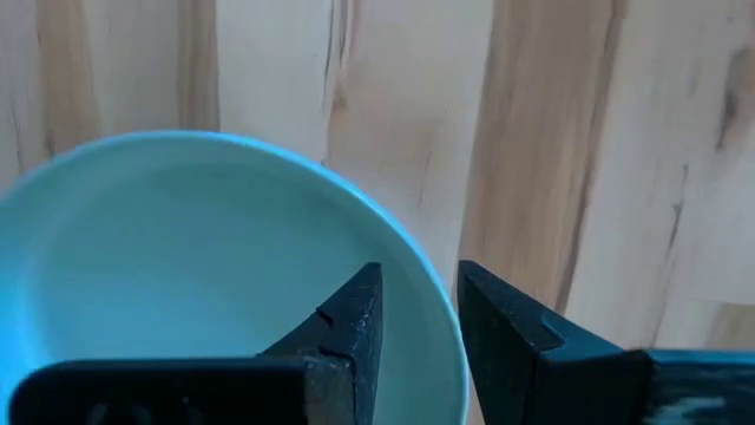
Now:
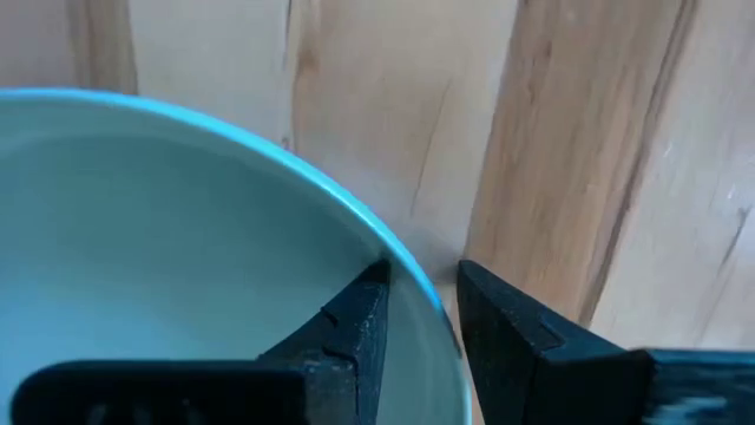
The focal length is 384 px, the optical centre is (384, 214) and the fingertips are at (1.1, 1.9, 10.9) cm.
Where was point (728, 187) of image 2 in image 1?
[662, 189]
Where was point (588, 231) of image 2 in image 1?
[556, 225]
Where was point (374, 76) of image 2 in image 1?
[387, 113]
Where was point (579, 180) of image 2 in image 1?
[544, 185]
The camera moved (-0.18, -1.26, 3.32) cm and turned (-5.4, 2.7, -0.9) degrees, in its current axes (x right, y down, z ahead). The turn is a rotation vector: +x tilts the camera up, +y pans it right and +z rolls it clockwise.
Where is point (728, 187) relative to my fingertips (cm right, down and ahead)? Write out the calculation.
In image 1: (662, 189)
Lens distortion: small
Without the rotation = (662, 189) rotated by (5.4, -2.7, 0.9) degrees = (638, 158)
Parallax in x = 638 - 728 = -90 px
Pixels from centre = 638 - 384 = 254 px
Depth = (focal length · move right - pixels from centre · move ahead) / parallax = (384 · (-0.18) - 254 · 3.32) / (-90) = (-69.12 - 843.28) / (-90) = -912.4 / (-90) = 10.1 cm
Right of the camera ≈ 9.2 cm
Down from the camera ≈ -0.7 cm
From the fingertips = (right, down, depth) - fingertips = (9.2, -0.7, 10.1) - (1.1, 1.9, 10.9) = (8.1, -2.6, -0.8) cm
Between the fingers? no
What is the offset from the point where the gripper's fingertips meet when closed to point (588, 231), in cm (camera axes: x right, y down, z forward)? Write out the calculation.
In image 1: (556, 225)
Lens distortion: small
Without the rotation = (556, 225) rotated by (5.4, -2.7, 0.9) degrees = (535, 191)
Parallax in x = 535 - 588 = -53 px
Pixels from centre = 535 - 384 = 151 px
Depth = (focal length · move right - pixels from centre · move ahead) / parallax = (384 · (-0.18) - 151 · 3.32) / (-53) = (-69.12 - 501.32) / (-53) = -570.44 / (-53) = 10.8 cm
Right of the camera = (x - centre x) · depth / focal length = (588 - 384) · 10.8 / 384 = 5.7 cm
Down from the camera = (y - centre y) · depth / focal length = (231 - 214) · 10.8 / 384 = 0.5 cm
From the fingertips = (right, down, depth) - fingertips = (5.7, 0.5, 10.8) - (1.1, 1.9, 10.9) = (4.6, -1.4, -0.1) cm
Between the fingers? maybe
